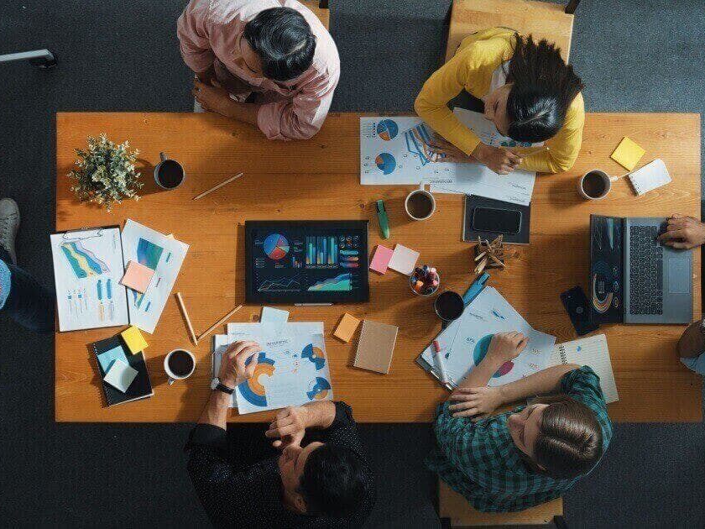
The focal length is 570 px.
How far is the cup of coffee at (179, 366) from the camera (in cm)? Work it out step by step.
Edges: (179, 348), (179, 380)
Physical size ≈ 9.4 cm
Apparent size = 380 − 348 = 32 px
Depth = focal length × physical size ÷ apparent size = 570 × 9.4 ÷ 32 = 167.4 cm
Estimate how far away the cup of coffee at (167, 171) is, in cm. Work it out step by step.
Edges: (164, 153), (164, 190)
Physical size ≈ 11.1 cm
Apparent size = 190 − 153 = 37 px
Depth = focal length × physical size ÷ apparent size = 570 × 11.1 ÷ 37 = 171.0 cm
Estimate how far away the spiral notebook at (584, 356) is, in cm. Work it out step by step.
Edges: (592, 335), (607, 404)
Physical size ≈ 21.3 cm
Apparent size = √((607 − 592)² + (404 − 335)²) = 71 px
Depth = focal length × physical size ÷ apparent size = 570 × 21.3 ÷ 71 = 171.0 cm
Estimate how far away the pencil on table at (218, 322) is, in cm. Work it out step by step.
Edges: (197, 339), (243, 305)
Physical size ≈ 17.0 cm
Apparent size = √((243 − 197)² + (339 − 305)²) = 57 px
Depth = focal length × physical size ÷ apparent size = 570 × 17.0 ÷ 57 = 170.0 cm
